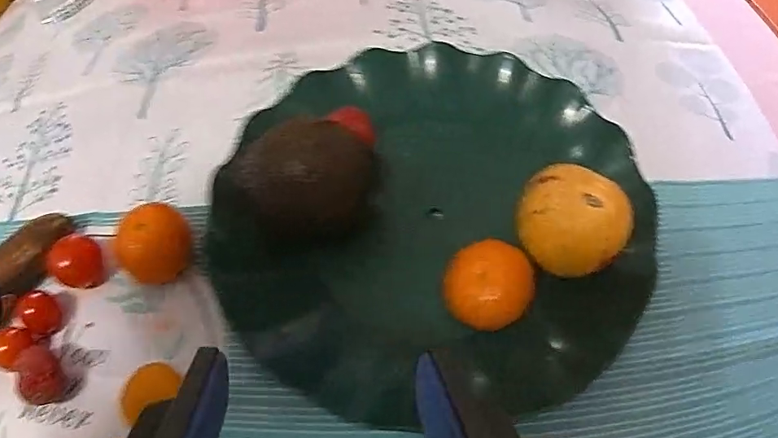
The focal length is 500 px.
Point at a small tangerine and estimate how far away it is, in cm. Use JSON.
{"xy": [488, 283], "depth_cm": 20.2}
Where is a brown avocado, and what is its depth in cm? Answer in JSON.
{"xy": [303, 179], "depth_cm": 23.1}
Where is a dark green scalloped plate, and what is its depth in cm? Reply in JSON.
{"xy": [483, 93], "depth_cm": 29.3}
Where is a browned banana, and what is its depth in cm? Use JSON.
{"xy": [26, 243], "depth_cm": 27.2}
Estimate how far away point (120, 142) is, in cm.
34.6
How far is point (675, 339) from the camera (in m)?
0.203
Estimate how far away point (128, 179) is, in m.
0.323
